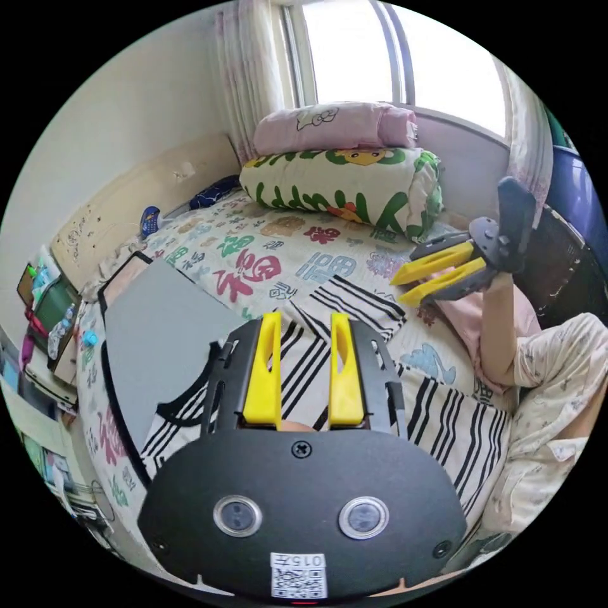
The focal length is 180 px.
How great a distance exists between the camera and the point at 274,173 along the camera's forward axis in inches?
35.63

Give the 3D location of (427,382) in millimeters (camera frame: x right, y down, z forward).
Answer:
(314, 186, 372)

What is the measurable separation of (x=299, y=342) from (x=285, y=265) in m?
0.366

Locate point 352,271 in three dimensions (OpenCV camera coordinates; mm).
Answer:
(177, -149, 655)

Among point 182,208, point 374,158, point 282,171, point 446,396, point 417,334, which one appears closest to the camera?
point 446,396

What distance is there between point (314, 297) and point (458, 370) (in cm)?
50.7

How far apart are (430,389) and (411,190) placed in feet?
2.453

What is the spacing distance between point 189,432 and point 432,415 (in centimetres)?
62.8

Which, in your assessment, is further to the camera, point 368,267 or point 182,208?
point 182,208

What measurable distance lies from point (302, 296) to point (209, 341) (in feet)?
1.127

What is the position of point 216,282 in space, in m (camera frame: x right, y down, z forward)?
(-0.383, -0.119, 0.702)

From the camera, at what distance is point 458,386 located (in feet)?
1.145

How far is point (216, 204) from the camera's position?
1.459 metres

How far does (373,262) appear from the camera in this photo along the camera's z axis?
675 millimetres

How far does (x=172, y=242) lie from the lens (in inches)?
42.82

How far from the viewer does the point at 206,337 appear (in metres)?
0.536

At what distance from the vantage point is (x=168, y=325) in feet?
1.931

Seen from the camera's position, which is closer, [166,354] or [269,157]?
[166,354]

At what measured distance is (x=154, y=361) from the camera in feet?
1.624

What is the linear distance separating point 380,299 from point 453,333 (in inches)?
10.59

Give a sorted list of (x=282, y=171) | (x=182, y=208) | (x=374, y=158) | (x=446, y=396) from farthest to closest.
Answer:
(x=182, y=208)
(x=282, y=171)
(x=374, y=158)
(x=446, y=396)

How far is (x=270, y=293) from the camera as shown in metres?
0.626
